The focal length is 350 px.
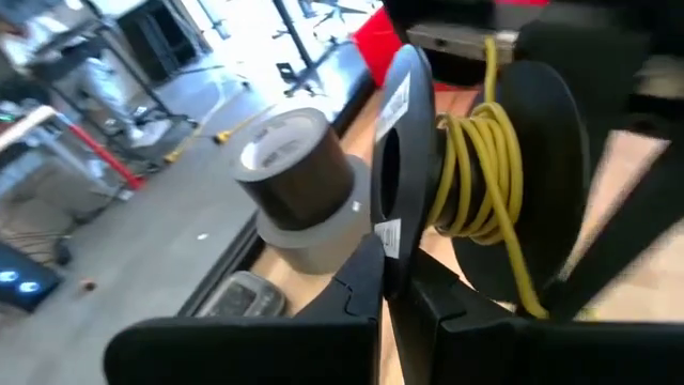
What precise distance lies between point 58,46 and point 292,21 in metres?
1.693

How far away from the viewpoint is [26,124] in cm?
216.1

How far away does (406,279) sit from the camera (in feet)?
0.250

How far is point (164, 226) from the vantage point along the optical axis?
2170mm

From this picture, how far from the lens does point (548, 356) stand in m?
0.034

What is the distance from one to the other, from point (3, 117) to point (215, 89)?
1768 millimetres

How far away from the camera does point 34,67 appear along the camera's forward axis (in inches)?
93.03

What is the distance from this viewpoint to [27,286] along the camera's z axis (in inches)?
79.52

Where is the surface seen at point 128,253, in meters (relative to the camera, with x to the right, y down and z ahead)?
(-1.328, 0.355, 2.106)

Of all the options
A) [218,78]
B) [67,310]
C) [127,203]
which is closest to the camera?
[67,310]

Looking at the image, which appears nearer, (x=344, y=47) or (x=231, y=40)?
(x=344, y=47)

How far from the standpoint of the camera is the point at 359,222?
341 millimetres

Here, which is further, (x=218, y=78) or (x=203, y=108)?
(x=218, y=78)

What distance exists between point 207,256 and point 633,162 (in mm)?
1804

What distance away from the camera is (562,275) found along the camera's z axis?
90 mm

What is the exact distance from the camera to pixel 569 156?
84 mm

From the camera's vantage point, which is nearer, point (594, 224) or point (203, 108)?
point (594, 224)

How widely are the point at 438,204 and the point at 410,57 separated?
0.040 m

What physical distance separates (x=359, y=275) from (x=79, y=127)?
3288 millimetres

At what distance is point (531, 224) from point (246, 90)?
359.4 cm

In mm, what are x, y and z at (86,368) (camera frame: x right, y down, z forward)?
(-1177, 783, 1556)

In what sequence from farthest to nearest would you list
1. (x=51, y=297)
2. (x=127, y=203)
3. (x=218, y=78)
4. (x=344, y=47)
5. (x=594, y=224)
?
(x=218, y=78), (x=344, y=47), (x=127, y=203), (x=51, y=297), (x=594, y=224)

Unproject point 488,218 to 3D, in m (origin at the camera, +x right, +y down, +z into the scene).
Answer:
(0.040, 0.006, 0.096)
